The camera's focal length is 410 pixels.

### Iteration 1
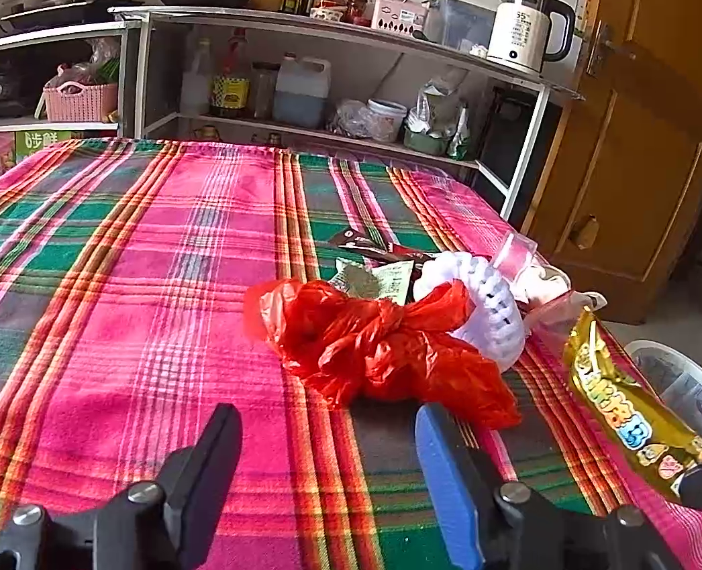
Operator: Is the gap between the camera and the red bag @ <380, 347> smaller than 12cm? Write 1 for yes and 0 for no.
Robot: 0

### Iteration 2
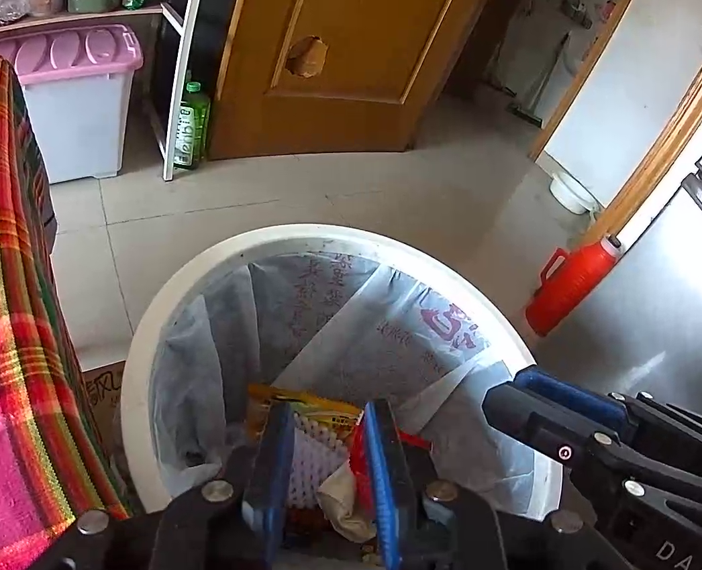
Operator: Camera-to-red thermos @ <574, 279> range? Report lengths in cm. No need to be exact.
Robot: 88
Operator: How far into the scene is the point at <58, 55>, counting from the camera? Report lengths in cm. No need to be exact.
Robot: 61
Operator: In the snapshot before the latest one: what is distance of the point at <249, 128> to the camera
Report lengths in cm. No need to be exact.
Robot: 120
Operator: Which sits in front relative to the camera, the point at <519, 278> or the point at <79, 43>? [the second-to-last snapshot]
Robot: point at <519, 278>
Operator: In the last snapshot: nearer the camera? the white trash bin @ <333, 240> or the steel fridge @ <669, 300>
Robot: white trash bin
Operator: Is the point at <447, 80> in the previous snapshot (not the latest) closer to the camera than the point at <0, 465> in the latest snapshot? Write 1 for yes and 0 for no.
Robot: 0
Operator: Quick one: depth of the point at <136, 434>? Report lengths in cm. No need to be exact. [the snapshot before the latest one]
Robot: 14
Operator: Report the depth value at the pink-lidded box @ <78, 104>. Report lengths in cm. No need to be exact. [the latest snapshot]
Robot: 66
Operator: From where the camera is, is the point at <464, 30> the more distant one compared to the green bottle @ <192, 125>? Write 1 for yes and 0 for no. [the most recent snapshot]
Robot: 1
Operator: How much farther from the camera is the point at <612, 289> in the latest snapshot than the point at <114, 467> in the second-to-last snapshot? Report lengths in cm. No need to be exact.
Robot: 36
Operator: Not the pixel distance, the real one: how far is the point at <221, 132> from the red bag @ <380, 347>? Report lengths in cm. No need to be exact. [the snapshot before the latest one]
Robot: 123
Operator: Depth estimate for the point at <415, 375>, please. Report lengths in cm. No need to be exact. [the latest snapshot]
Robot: 30
